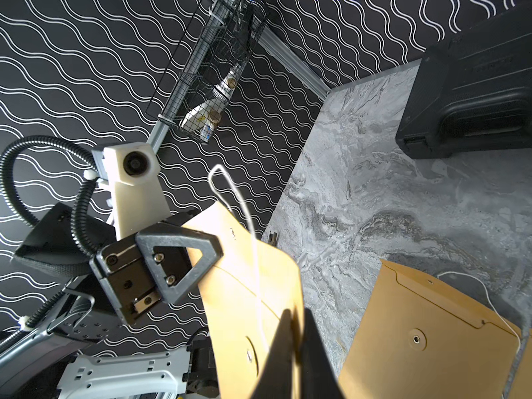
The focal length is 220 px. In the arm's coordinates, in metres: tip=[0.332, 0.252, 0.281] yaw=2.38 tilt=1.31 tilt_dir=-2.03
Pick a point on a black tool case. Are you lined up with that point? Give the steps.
Black tool case: pixel (524, 82)
Spot straight below the gripper: (492, 371)
Error right in the image ≈ 0.164 m
Error up in the image ≈ 0.237 m
Image right, in the arm's axes = (cos(yaw), sin(yaw)) = (cos(2.38), sin(2.38)) = (-0.724, 0.690)
Image up, in the arm's axes = (-sin(yaw), cos(yaw)) = (-0.690, -0.724)
Move = error right * image right + error up * image up = 0.164 * (-0.724, 0.690) + 0.237 * (-0.690, -0.724) = (-0.282, -0.058) m
Goal = tip + move = (0.332, 0.252) + (-0.282, -0.058) = (0.050, 0.194) m
Distance to move = sqrt((-0.282)^2 + (-0.058)^2) = 0.288 m
Lined up (within 0.02 m)? 0.288 >= 0.02, so no
